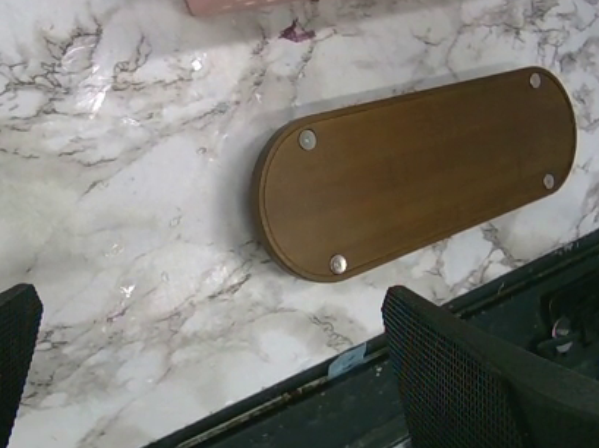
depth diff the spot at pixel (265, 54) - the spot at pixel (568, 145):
-13.3 cm.
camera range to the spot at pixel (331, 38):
38.0 cm.
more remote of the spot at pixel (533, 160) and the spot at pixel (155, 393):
The spot at pixel (533, 160).
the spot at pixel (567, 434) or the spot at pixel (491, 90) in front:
The spot at pixel (567, 434).
